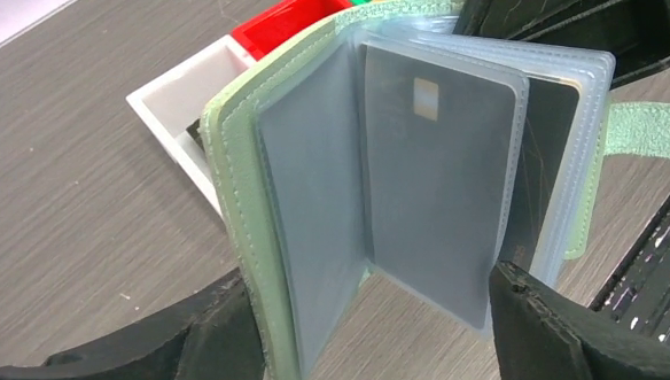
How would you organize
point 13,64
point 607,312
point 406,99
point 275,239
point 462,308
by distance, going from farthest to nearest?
point 13,64 > point 607,312 > point 462,308 > point 406,99 > point 275,239

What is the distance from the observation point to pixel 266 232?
115 mm

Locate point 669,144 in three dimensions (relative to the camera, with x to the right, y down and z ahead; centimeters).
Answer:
(12.5, -1.7, 17.2)

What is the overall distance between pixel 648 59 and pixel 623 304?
1.254ft

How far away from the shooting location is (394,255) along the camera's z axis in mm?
173

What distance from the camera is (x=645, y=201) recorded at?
1.585ft

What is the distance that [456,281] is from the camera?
0.165 meters

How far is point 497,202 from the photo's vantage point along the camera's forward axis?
14.3 cm

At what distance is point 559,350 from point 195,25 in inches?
25.15

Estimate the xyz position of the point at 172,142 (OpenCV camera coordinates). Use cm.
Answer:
(-14.5, -4.2, 46.7)

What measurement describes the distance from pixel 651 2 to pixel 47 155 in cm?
59.2

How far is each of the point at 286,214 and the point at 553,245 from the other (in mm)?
82

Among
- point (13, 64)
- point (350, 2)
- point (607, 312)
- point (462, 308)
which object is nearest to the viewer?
point (462, 308)

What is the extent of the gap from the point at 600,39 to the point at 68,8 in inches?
27.36

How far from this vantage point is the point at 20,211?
1.773ft

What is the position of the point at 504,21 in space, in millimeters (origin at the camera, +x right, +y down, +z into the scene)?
(48, -48, 138)

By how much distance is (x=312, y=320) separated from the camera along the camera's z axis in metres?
0.144

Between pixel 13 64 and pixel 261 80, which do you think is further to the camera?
pixel 13 64

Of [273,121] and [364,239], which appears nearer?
[273,121]

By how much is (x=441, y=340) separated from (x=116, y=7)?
1.858 ft

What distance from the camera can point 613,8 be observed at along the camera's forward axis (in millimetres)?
133

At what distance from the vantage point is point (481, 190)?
0.144 metres

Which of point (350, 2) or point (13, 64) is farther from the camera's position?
point (13, 64)
